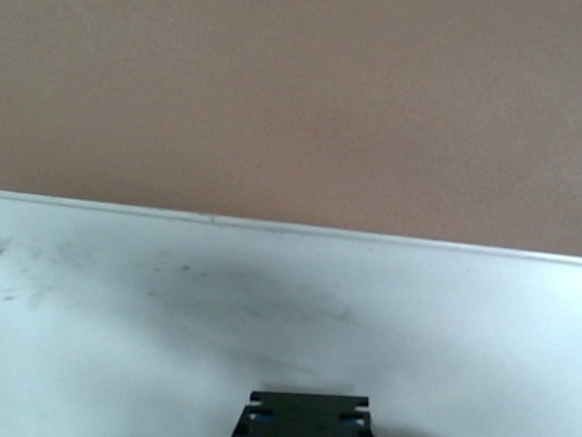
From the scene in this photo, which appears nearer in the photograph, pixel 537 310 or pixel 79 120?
pixel 537 310

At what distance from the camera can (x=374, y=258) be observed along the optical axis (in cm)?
21.2

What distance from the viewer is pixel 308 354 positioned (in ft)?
0.750

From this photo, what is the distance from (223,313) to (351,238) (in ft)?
0.188

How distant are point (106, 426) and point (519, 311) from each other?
7.72 inches

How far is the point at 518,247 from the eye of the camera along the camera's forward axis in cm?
26.2

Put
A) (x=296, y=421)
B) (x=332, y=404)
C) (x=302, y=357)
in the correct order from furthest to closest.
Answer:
(x=302, y=357), (x=332, y=404), (x=296, y=421)

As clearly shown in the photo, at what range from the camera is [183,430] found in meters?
0.257

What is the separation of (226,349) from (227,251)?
0.136 ft

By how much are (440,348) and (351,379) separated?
4.0 cm

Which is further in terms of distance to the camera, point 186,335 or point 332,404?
point 186,335

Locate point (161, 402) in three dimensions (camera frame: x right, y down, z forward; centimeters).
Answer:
(-5.6, 8.1, 24.8)

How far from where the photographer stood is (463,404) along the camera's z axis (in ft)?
0.673

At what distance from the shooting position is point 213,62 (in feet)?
0.930

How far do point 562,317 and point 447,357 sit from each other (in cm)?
4.4

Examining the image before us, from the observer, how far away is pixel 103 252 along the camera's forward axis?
8.90 inches

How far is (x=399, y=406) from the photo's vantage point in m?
0.214

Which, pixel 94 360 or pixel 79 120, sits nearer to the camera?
pixel 94 360

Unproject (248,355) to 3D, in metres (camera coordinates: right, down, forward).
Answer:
(-0.017, 0.056, 0.228)

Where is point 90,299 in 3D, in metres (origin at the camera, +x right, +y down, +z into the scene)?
(-0.079, 0.033, 0.232)

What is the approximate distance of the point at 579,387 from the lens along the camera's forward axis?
0.192 meters

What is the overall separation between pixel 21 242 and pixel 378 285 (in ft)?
0.476

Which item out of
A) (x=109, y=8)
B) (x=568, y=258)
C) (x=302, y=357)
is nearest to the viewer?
(x=568, y=258)
